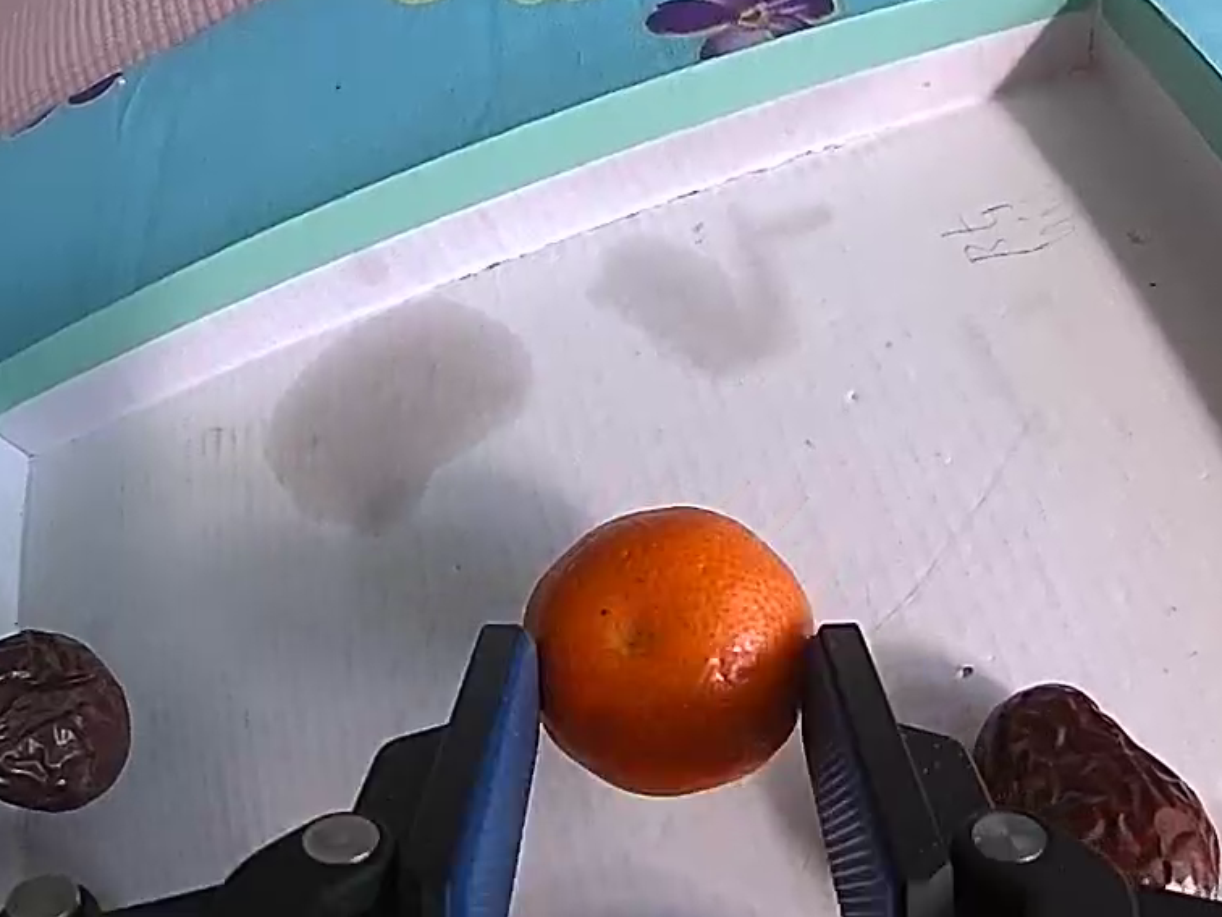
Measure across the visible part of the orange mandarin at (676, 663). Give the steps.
True size ≈ 3.8 cm
Edge pixels: (649, 509), (699, 793)
Size in the image = √((699 − 649)² + (793 − 509)²) = 288 px
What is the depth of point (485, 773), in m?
0.090
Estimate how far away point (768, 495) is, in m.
0.174
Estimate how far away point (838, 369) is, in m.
0.184
